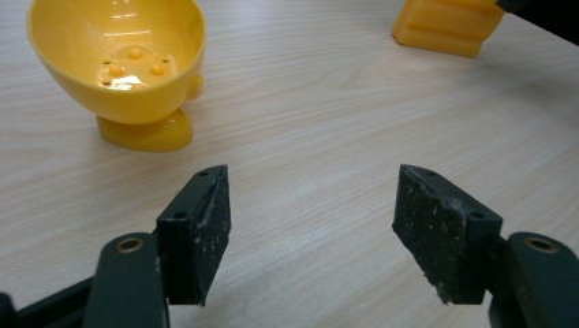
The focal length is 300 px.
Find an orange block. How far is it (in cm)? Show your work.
Position in the image: (447, 26)
Edges: (393, 28), (495, 28)
Size in pixels = 495 − 393 = 102 px
Real size ≈ 11.6 cm
Distance = focal length × real size / size in pixels = 300 × 11.6 / 102 = 34.1 cm
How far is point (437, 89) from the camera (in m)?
0.297
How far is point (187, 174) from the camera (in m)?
0.163
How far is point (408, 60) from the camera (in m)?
0.328
